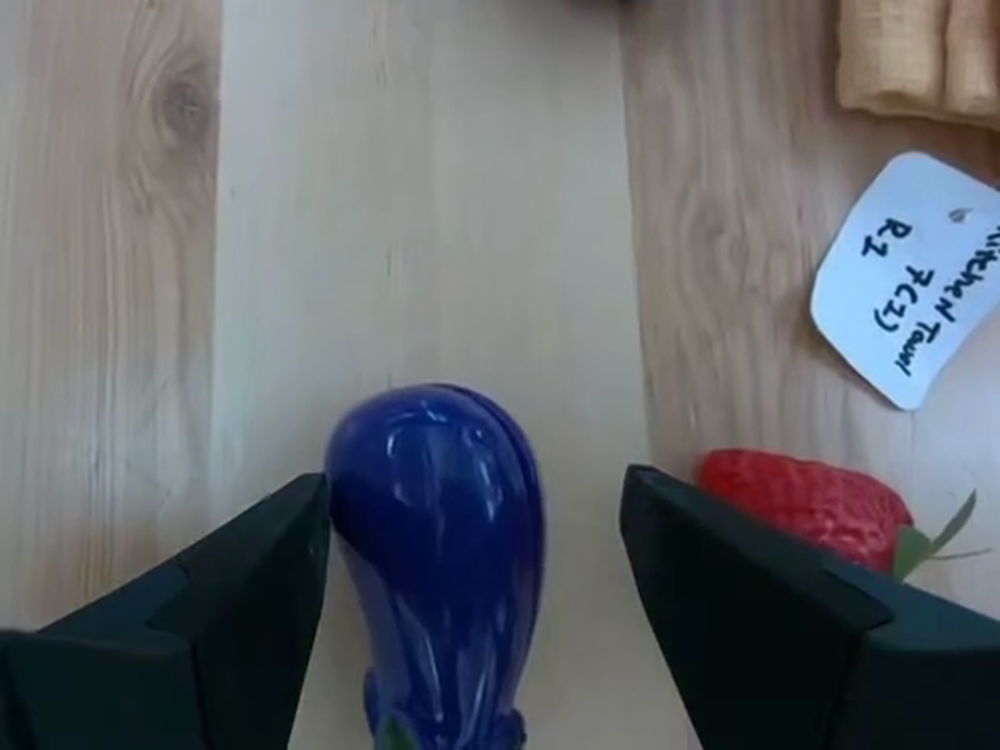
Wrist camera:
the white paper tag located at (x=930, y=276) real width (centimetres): 4.6
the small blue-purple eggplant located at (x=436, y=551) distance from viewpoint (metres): 0.104
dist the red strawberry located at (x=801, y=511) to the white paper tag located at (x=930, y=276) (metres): 0.074
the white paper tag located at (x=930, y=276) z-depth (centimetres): 14.8
